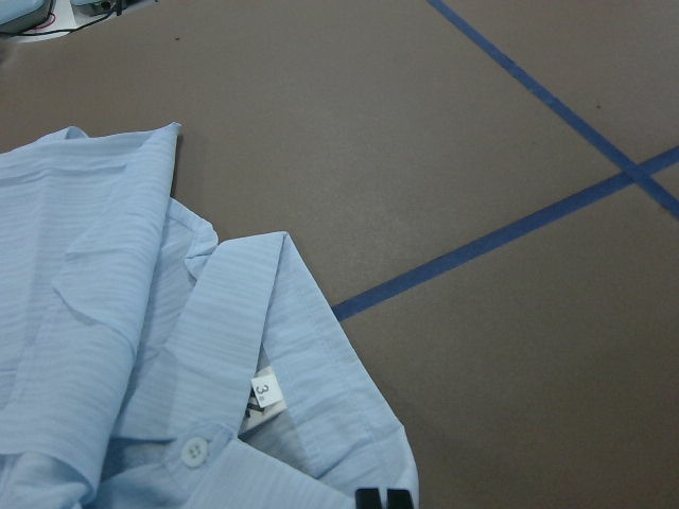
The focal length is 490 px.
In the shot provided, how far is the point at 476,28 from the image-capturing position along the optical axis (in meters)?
0.398

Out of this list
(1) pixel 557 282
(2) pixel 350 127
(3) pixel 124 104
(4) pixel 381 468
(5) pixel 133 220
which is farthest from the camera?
(3) pixel 124 104

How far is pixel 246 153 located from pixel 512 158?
0.179 meters

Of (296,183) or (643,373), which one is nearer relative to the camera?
(643,373)

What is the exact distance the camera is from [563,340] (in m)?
0.239

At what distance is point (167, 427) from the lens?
0.759 ft

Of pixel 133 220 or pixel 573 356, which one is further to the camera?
pixel 133 220

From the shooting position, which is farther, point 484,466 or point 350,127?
point 350,127

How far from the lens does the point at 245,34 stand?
0.434 metres

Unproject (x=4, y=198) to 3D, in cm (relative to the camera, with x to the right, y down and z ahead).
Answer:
(-23.9, -3.8, 34.7)

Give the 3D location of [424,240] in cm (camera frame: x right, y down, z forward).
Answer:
(4.9, -0.7, 28.4)

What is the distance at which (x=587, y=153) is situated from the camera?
12.07 inches

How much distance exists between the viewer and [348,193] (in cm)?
31.1

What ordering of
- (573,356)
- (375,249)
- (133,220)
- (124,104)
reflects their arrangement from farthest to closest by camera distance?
(124,104)
(133,220)
(375,249)
(573,356)

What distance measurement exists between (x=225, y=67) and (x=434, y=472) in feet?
1.136

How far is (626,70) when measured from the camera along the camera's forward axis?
347 mm

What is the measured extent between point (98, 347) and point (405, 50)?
1.012 ft

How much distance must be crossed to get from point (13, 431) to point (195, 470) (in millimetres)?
91

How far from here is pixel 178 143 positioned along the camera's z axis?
360mm

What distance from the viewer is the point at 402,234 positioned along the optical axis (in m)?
0.288

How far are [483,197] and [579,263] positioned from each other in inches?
2.62

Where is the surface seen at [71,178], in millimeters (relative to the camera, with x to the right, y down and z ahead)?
(-192, -53, 350)

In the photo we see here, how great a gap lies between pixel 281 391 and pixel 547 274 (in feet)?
0.497
